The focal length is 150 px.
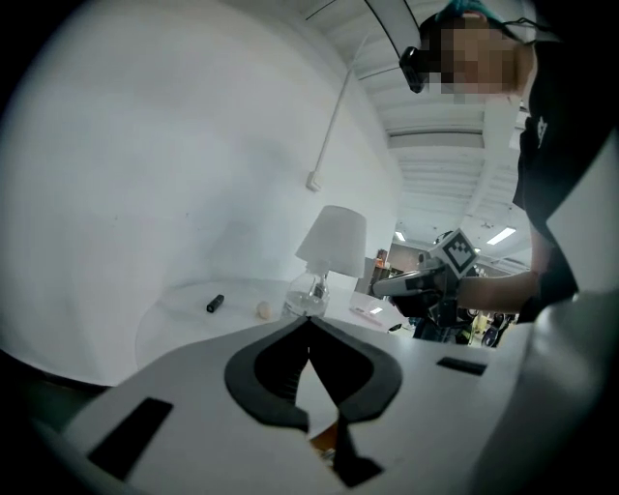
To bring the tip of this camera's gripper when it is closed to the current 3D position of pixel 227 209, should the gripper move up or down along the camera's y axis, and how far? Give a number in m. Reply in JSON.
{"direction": "up", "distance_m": 0.197}

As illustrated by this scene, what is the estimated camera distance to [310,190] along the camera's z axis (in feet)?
2.515

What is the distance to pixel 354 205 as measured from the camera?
110.2 cm

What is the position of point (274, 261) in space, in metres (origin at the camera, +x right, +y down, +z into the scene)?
(-0.163, 0.072, 0.707)

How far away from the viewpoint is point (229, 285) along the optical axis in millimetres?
501

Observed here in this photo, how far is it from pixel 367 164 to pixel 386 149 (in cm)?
61.3

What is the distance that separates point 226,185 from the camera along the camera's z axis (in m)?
0.478

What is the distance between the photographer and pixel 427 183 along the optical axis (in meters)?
1.871

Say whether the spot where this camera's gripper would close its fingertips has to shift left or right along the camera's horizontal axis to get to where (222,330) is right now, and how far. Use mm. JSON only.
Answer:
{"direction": "left", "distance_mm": 198}

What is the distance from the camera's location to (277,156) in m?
0.582

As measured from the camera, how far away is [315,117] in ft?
2.150

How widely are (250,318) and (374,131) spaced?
171.9cm

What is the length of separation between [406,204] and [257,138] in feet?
10.661

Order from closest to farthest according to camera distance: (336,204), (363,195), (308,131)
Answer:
(308,131) → (336,204) → (363,195)

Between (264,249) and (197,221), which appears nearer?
(197,221)

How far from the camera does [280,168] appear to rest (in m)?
0.613

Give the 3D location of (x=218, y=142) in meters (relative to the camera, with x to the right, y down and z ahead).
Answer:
(-0.318, -0.374, 0.407)

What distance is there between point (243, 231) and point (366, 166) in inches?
44.65

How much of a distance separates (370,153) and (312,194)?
85.8 cm

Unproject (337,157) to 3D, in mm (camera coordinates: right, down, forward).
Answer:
(192, -582, 846)

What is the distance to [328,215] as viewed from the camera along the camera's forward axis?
383mm

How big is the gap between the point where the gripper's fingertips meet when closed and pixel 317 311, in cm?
7.5

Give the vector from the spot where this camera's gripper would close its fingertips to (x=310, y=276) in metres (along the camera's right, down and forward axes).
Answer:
(-0.003, -0.013, 0.082)

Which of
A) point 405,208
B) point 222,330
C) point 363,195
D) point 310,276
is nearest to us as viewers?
point 310,276

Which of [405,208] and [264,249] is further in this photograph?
[405,208]

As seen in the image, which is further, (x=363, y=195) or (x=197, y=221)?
(x=363, y=195)

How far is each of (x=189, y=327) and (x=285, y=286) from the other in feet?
1.568
